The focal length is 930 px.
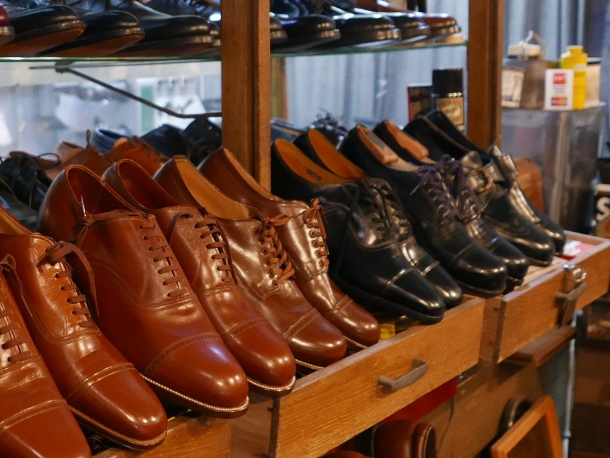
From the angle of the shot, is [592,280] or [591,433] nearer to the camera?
[592,280]

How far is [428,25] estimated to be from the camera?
2.36m

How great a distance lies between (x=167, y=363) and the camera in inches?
43.3

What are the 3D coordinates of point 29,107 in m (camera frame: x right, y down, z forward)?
(-0.68, -0.30, 2.25)

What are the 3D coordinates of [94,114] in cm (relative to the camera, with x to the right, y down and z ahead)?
(-56, -30, 243)

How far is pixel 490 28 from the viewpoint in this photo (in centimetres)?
245

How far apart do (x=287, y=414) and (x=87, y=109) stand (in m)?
1.42

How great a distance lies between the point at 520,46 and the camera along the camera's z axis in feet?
10.4

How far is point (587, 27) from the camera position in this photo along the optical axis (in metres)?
5.00

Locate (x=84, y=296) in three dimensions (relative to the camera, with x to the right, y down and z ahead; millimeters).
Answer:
(-265, 81, 1093)

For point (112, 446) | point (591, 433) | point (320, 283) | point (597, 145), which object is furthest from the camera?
point (597, 145)

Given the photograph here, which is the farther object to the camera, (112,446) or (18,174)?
(18,174)

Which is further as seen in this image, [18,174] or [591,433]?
[591,433]

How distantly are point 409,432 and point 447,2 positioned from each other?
5.04 feet

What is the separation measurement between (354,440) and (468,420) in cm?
50

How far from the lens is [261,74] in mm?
1583

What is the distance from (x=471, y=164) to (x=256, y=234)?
31.9 inches

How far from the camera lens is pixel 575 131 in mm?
2970

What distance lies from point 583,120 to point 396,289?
1.72 meters

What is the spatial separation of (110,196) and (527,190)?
170 centimetres

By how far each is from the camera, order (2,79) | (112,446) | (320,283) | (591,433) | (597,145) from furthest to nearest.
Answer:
1. (597,145)
2. (591,433)
3. (2,79)
4. (320,283)
5. (112,446)

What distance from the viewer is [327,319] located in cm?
141

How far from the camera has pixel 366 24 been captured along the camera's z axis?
211 centimetres
